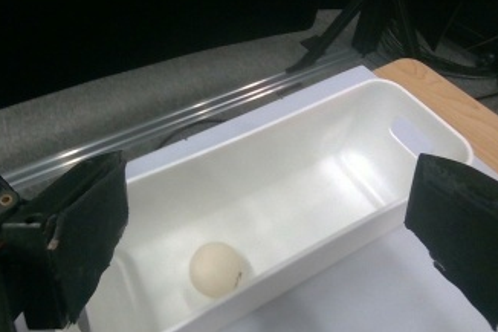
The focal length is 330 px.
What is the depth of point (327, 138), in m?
0.304
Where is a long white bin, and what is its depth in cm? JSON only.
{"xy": [284, 185], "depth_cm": 31.6}
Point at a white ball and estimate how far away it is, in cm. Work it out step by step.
Location: (216, 266)
Endpoints: (205, 292), (229, 244)
Size in the image = √((229 − 205)² + (292 − 244)²) = 54 px
Real size ≈ 4.3 cm
Depth = focal length × real size ÷ size in the image = 330 × 4.3 ÷ 54 = 26.3 cm
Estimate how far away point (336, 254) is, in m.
0.240
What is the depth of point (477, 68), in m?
1.333
